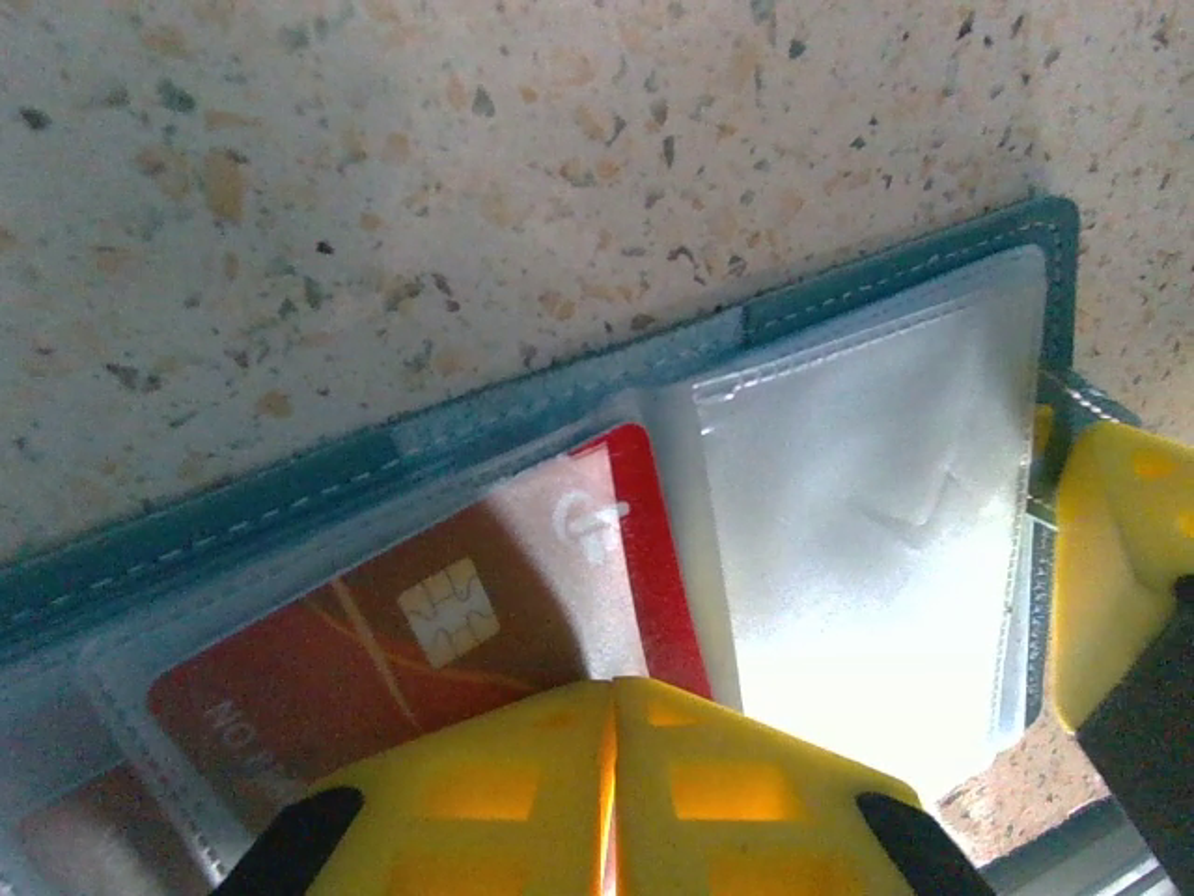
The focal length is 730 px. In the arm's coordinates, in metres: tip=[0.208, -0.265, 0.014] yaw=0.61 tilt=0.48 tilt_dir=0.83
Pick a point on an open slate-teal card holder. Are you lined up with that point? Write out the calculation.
Open slate-teal card holder: pixel (560, 402)
Going straight down, the gripper lands at: (592, 694)
Error right in the image ≈ -0.003 m
Error up in the image ≈ 0.041 m
Image right, in the arm's axes = (cos(yaw), sin(yaw)) = (cos(0.61), sin(0.61)) = (0.820, 0.573)
Image up, in the arm's axes = (-sin(yaw), cos(yaw)) = (-0.573, 0.820)
Move = error right × image right + error up × image up = -0.003 × (0.820, 0.573) + 0.041 × (-0.573, 0.820) = (-0.026, 0.032) m
Target = tip + move = (0.208, -0.265) + (-0.026, 0.032) = (0.182, -0.233) m
Length of the move = √((-0.026)² + 0.032²) = 0.041 m
Lined up (within 0.02 m)? 0.041 ≥ 0.02, so no
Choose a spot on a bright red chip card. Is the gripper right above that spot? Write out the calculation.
Bright red chip card: pixel (392, 644)
Going straight down, the gripper lands at: (592, 694)
Error right in the image ≈ -0.025 m
Error up in the image ≈ 0.019 m
Image right, in the arm's axes = (cos(yaw), sin(yaw)) = (cos(0.61), sin(0.61)) = (0.820, 0.573)
Image up, in the arm's axes = (-sin(yaw), cos(yaw)) = (-0.573, 0.820)
Move = error right × image right + error up × image up = -0.025 × (0.820, 0.573) + 0.019 × (-0.573, 0.820) = (-0.031, 0.001) m
Target = tip + move = (0.208, -0.265) + (-0.031, 0.001) = (0.177, -0.264) m
Length of the move = √((-0.031)² + 0.001²) = 0.031 m
Lined up (within 0.02 m)? 0.031 ≥ 0.02, so no
